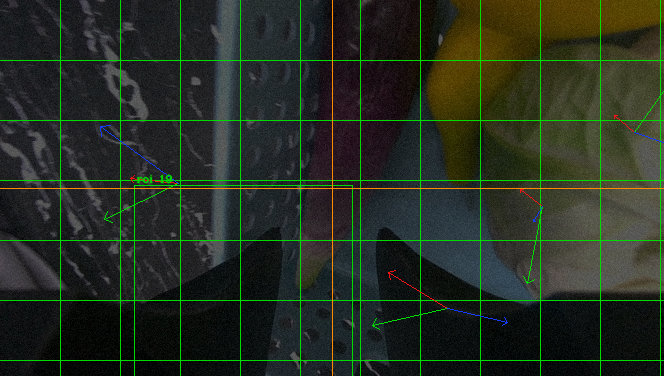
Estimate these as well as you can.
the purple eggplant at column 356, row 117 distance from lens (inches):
5.4
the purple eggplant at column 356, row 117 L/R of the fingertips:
right
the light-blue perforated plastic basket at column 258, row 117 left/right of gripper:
left
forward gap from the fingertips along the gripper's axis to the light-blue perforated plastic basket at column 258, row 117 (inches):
0.7
